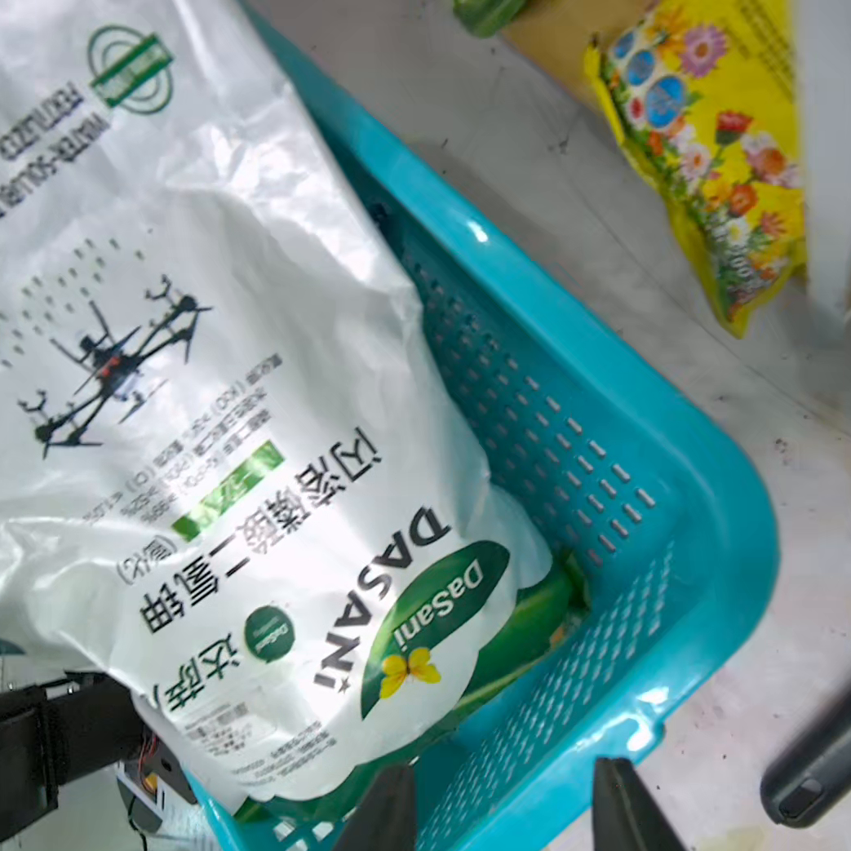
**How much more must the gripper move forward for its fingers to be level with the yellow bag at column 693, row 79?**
146 mm

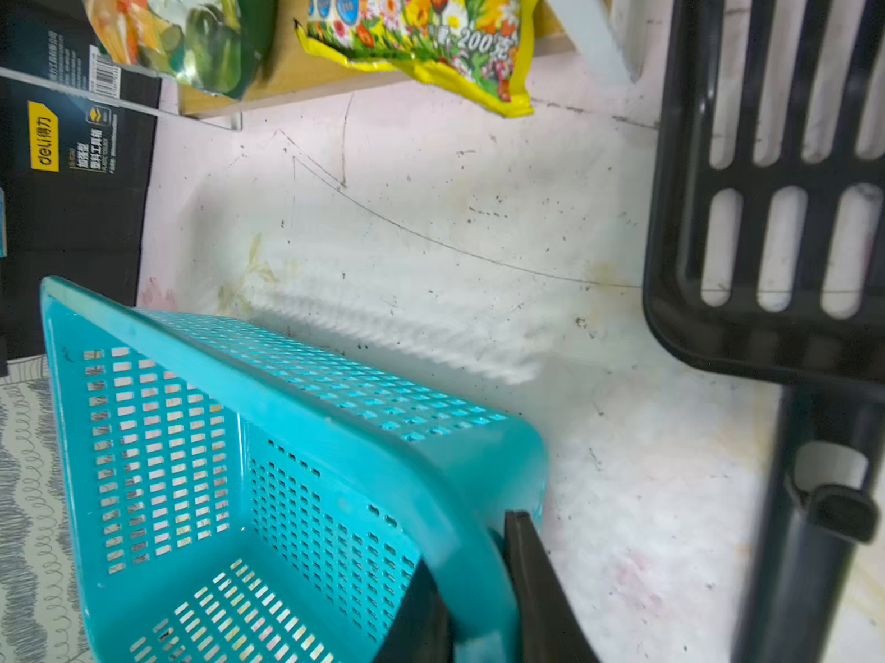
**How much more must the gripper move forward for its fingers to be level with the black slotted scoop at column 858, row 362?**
23 mm

